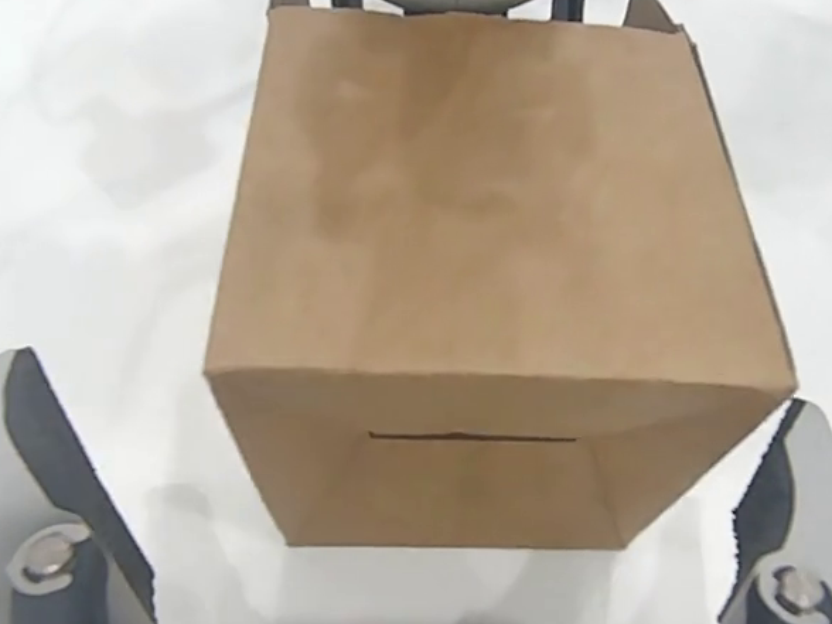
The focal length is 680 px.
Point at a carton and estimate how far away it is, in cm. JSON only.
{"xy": [493, 279], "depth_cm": 9.9}
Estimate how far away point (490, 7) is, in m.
0.13
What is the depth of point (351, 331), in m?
0.09
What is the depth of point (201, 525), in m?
0.16
